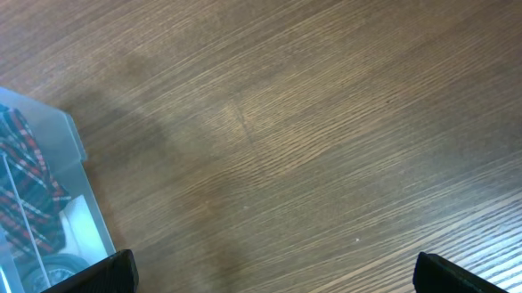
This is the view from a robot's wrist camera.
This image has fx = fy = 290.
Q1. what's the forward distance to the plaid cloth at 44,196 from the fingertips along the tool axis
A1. 162 millimeters

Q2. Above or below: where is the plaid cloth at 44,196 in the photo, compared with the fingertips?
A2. above

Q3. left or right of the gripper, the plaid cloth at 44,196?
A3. left

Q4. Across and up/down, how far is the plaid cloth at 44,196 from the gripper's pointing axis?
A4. left by 230 millimeters, down by 76 millimeters

